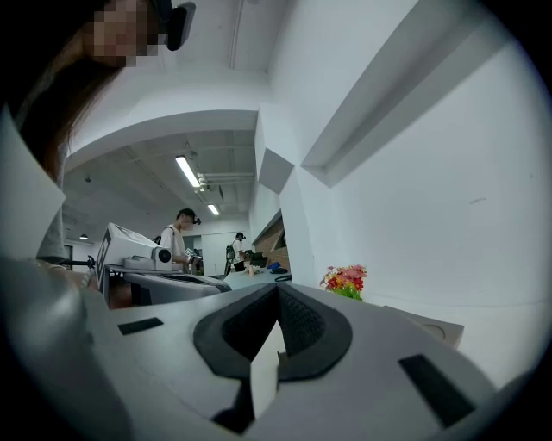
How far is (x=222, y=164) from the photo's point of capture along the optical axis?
300.3cm

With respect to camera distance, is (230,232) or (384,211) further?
(230,232)

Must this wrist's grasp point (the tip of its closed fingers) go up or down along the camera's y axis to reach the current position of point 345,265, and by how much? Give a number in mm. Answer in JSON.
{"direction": "down", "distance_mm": 190}

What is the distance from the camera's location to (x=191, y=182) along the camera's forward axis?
284.4cm

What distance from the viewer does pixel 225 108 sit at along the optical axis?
83.8 cm

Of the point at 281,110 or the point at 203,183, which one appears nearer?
the point at 281,110

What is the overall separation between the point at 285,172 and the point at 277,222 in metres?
1.245

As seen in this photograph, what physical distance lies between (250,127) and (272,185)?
2.061 feet

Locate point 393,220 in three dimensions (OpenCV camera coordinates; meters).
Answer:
(0.424, 0.004, 0.381)

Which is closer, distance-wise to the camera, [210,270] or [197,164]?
[197,164]

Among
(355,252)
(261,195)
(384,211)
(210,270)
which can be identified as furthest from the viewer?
(210,270)

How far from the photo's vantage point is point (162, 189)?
3.449 m

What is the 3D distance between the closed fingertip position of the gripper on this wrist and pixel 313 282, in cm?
59.7

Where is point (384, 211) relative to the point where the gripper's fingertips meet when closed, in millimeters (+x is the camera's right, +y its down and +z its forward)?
(418, -85, 310)

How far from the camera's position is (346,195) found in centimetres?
60.8

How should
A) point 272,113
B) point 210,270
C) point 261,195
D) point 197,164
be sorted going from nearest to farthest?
point 272,113
point 261,195
point 197,164
point 210,270

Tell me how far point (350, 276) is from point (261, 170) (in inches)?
34.01

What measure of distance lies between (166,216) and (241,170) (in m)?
4.313

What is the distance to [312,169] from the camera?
734 millimetres

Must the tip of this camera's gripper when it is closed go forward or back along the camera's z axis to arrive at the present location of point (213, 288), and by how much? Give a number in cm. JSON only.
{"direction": "back", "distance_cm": 2.5}

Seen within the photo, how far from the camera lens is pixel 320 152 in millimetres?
616

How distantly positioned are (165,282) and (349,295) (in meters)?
0.443

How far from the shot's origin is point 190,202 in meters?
4.633

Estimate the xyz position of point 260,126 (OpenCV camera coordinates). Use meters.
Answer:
(-0.130, -0.719, 0.867)

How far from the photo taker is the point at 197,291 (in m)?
0.074

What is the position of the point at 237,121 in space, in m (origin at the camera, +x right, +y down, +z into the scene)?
(-0.351, -0.875, 0.973)

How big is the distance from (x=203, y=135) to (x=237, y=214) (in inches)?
141.90
